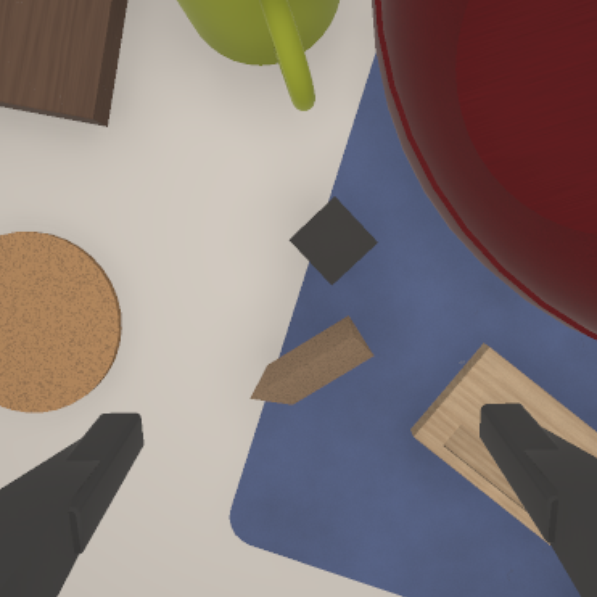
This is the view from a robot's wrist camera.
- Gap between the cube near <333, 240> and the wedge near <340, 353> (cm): 2.0
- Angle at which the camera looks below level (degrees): 83
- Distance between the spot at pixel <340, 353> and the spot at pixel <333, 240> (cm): 5.0
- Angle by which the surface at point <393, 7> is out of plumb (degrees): 24
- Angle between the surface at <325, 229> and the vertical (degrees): 90
